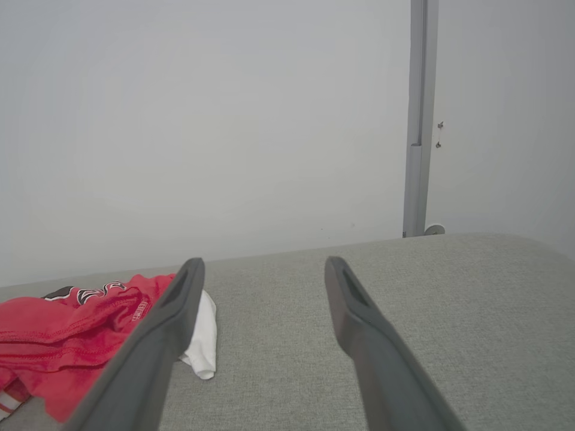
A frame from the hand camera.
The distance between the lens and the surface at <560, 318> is 302 mm.
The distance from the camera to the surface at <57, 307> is 277 mm.
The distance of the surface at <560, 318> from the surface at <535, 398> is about 111 mm.
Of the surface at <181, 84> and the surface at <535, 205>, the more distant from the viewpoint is the surface at <535, 205>.
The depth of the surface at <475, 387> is 245 mm.
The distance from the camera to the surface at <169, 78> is 509 mm.
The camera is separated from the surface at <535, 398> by 232 mm.
